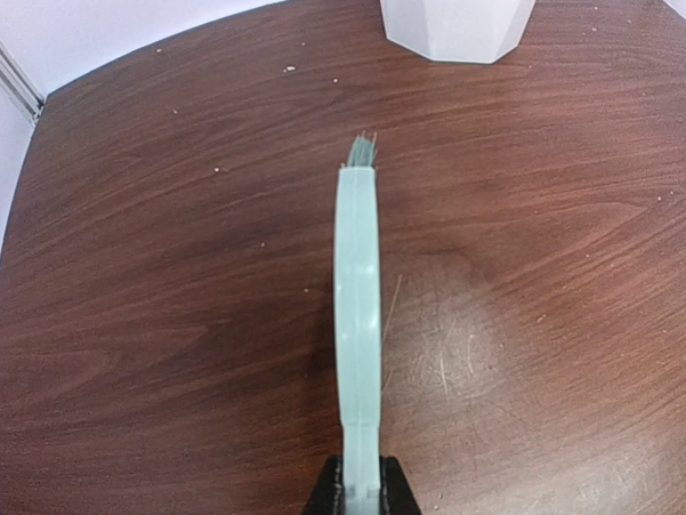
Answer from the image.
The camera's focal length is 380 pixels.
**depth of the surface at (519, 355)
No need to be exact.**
approximately 0.22 m

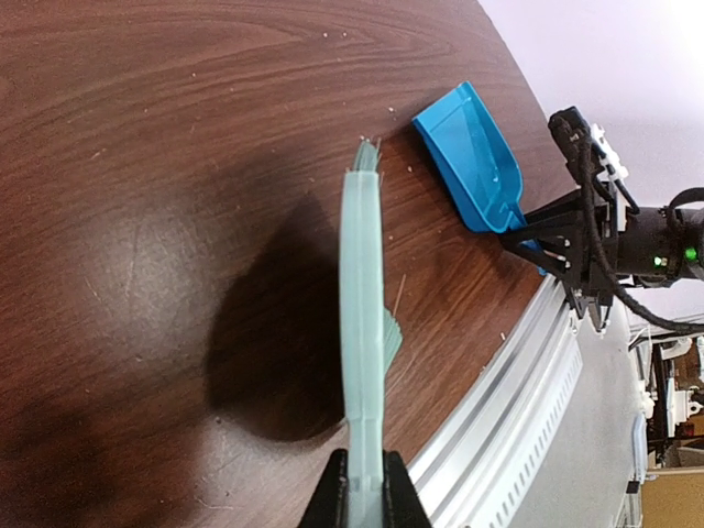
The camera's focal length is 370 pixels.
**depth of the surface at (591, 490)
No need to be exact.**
approximately 0.37 m

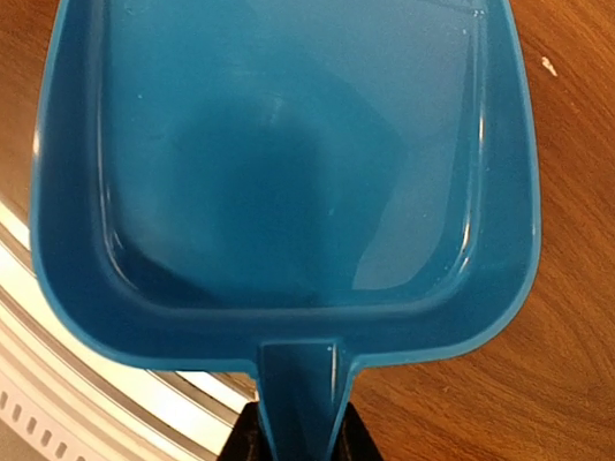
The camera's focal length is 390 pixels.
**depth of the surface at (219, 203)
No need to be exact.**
approximately 0.09 m

